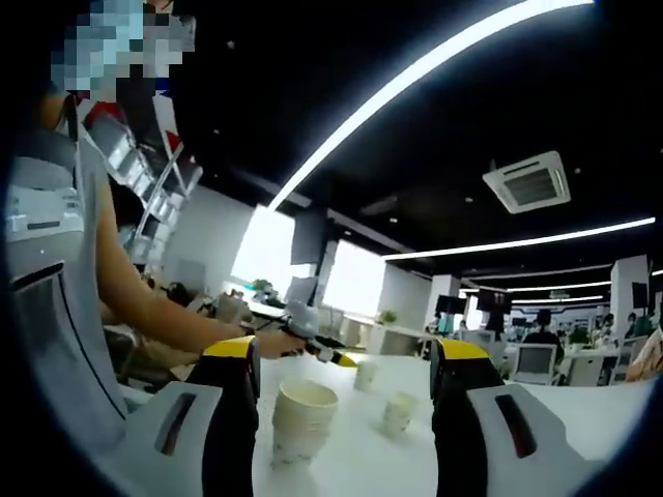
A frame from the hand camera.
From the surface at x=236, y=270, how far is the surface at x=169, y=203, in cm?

280.7 cm

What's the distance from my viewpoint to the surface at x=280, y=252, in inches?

204.4 in

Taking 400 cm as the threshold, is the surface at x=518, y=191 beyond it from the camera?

no

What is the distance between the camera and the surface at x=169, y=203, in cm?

206.0 cm

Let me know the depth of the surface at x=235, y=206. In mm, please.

4840 mm

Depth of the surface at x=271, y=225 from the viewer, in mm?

5213 mm

